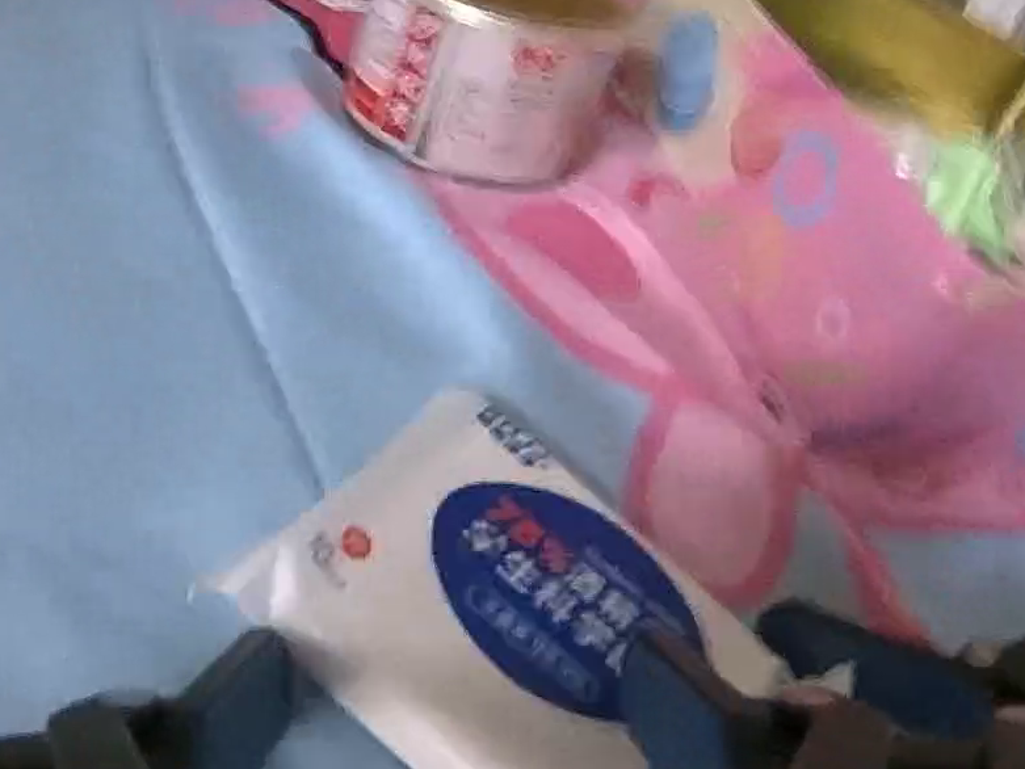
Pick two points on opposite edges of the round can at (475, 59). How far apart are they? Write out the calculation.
True span ≈ 7.4 cm
Edges: (359, 28), (604, 93)
Span in pixels = sqrt((604 - 359)^2 + (93 - 28)^2) = 253 px
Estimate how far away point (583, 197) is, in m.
0.285
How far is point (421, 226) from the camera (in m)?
0.243
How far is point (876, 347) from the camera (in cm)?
22.3
